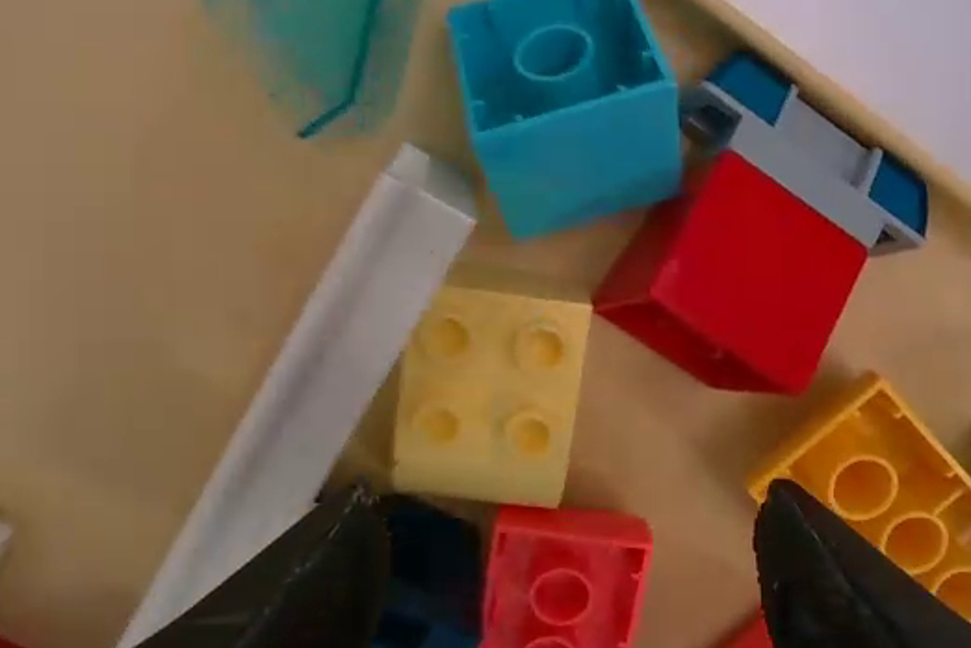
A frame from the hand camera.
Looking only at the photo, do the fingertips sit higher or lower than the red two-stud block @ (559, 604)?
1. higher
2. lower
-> 1
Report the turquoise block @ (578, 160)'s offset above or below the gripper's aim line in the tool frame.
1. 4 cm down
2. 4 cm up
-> 2
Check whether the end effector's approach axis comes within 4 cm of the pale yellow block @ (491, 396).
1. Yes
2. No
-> 1
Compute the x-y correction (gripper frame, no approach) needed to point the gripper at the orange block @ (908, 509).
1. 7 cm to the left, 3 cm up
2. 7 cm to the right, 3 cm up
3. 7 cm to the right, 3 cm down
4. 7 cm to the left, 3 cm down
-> 3
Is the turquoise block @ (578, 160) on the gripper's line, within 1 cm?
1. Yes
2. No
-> 2
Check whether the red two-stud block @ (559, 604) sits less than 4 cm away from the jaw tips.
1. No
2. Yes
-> 1
